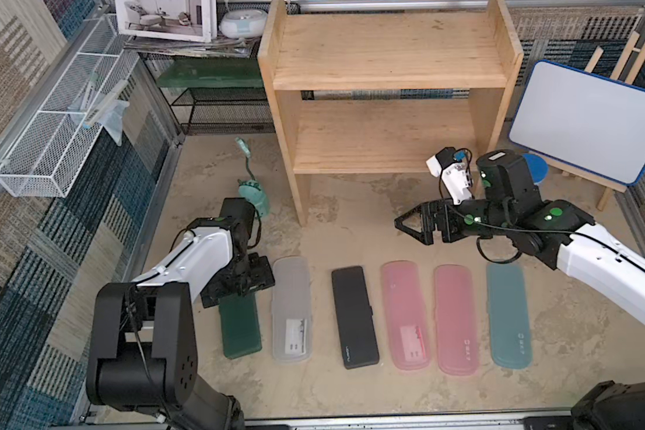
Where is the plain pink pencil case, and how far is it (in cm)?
(455, 306), 91.0 cm
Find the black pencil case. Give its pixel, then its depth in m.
(357, 328), 0.864 m
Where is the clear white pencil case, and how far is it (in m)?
(291, 313), 0.894 m
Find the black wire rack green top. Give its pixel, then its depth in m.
(204, 93), 1.165 m
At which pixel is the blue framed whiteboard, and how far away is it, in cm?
(558, 101), 96.9 cm
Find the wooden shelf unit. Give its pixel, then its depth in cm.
(348, 92), 119.1 cm
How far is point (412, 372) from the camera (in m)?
0.831
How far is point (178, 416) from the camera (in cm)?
52.2
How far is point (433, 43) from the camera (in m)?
0.767
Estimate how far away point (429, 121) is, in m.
0.953
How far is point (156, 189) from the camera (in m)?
1.169
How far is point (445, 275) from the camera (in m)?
0.954
